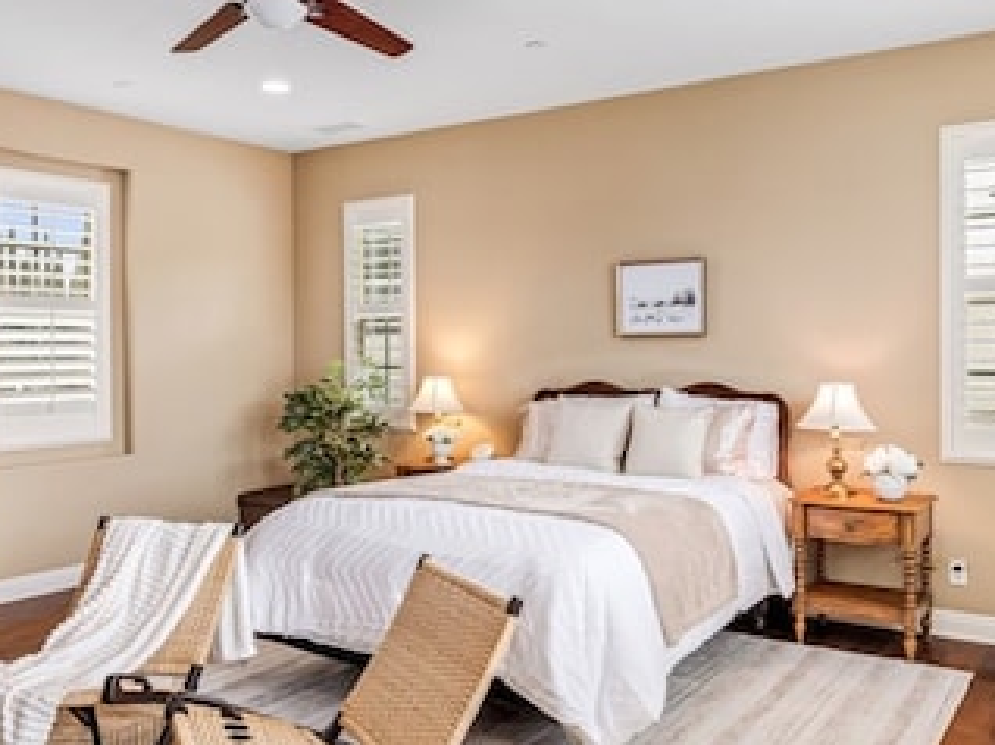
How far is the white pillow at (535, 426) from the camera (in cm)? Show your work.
Opposite edges: (542, 398), (529, 462)
Real size ~ 38.5 cm
Size in the image = sqrt((542 - 529)**2 + (462 - 398)**2) = 65 px
Focal length ~ 950 px
Distance = focal length * real size / size in the image = 950 * 38.5 / 65 = 562.7 cm
